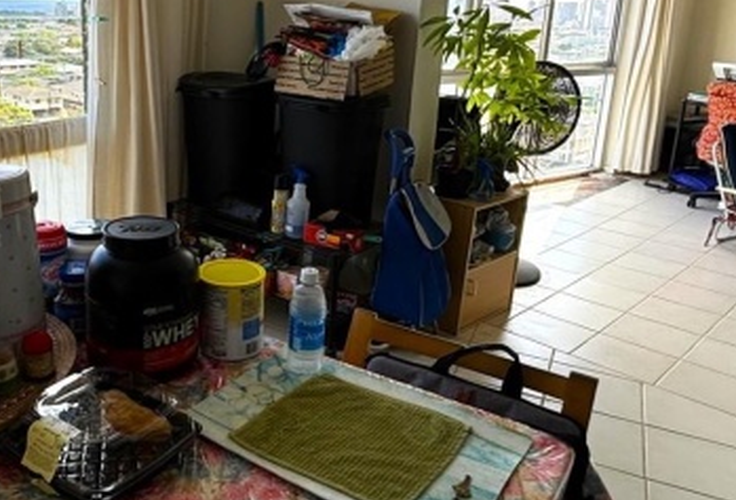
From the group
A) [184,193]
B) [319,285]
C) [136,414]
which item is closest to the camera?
[136,414]

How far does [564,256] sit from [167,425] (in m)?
3.39

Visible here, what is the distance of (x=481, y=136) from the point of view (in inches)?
113

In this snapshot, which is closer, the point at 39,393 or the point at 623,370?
the point at 39,393

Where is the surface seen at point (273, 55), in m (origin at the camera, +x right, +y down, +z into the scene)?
(-0.42, -0.83, 2.61)

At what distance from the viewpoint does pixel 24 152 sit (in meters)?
2.22

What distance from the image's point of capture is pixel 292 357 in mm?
1201

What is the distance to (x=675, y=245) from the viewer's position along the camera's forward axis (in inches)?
174

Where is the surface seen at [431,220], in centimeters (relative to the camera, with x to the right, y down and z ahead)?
(20, -14, 255)

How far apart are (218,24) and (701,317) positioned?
2.63 metres

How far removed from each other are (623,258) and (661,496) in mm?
2064

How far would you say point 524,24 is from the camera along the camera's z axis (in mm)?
5068

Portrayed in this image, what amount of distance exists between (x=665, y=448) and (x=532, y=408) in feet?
4.64

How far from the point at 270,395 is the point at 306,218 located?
4.76 feet

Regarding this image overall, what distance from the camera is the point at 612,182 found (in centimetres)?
576

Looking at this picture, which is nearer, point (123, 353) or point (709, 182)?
point (123, 353)

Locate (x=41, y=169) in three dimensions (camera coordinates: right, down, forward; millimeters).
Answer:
(-1302, -315, 2315)

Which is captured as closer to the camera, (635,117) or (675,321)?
(675,321)

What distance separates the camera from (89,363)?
108 centimetres

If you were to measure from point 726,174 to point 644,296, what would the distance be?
128cm

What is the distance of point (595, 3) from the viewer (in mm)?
5413

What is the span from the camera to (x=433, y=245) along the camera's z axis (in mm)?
2554

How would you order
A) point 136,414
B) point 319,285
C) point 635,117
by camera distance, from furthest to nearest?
point 635,117 > point 319,285 > point 136,414
